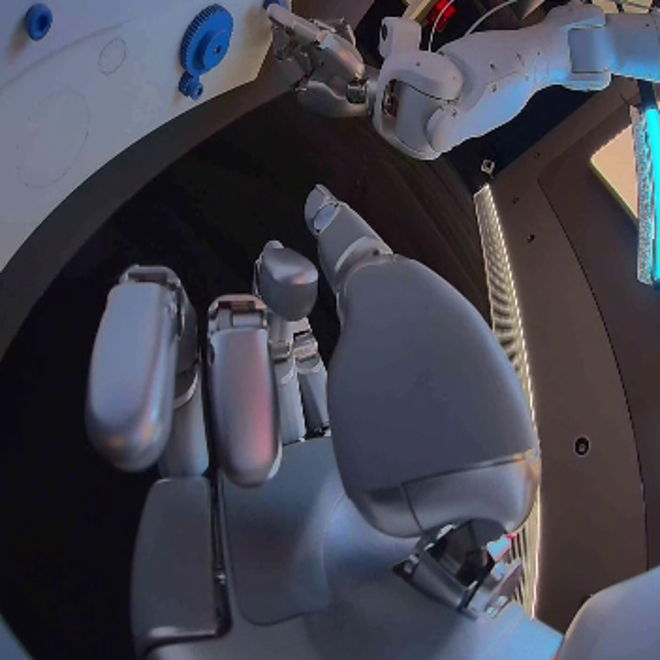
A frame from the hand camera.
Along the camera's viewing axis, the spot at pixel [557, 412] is 40.2 inches out.
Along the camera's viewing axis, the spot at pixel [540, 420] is 42.7 inches out.
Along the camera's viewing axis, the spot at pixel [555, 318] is 48.3 inches out.
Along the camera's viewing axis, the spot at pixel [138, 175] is 9.0 inches out.
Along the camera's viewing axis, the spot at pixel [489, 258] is 74.7 inches out.
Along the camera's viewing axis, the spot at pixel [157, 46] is 4.8 inches out.
